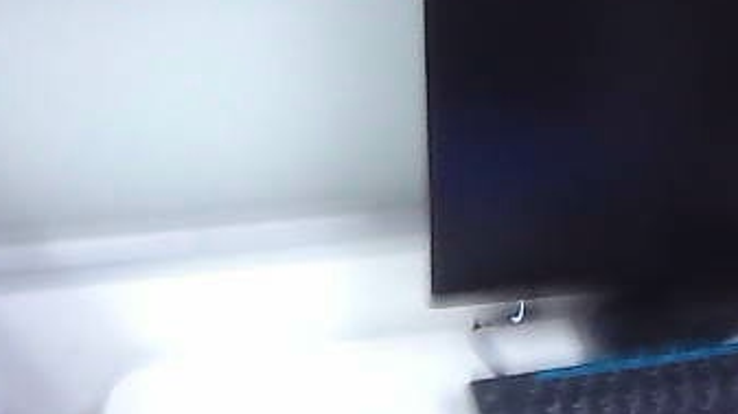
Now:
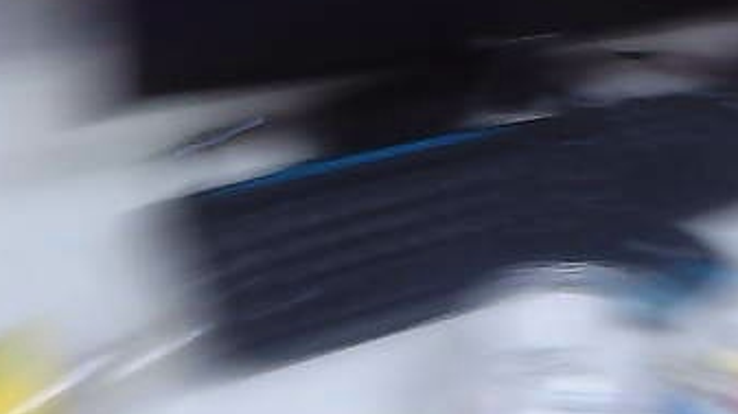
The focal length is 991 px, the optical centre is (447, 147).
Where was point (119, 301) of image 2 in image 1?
out of view
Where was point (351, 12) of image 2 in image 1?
[653, 233]
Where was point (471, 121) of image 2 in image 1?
out of view
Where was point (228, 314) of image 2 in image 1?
out of view
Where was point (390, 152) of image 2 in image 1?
[679, 357]
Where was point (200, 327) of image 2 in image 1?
out of view
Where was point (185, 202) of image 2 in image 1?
[501, 390]
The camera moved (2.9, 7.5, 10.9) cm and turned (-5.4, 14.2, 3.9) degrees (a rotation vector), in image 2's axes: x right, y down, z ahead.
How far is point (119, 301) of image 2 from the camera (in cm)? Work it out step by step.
Match in image 1: out of view, so can't triangulate
Depth ≈ 56.5 cm
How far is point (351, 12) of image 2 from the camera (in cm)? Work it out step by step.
Match in image 1: (653, 233)
Lens distortion: small
With the camera's turn undone = (653, 233) rotated by (5.4, -14.2, -3.9) degrees = (406, 133)
Disparity in y = 133 − 12 = 121 px
Pixels from centre = 133 − 147 = -14 px
Depth = (focal length × move down − pixels from centre × move ahead) ÷ disparity = (991 × 7.5 − (-14) × 10.9) ÷ 121 = (7432.5 − (-152.6)) ÷ 121 = 7585.1 ÷ 121 = 62.7 cm
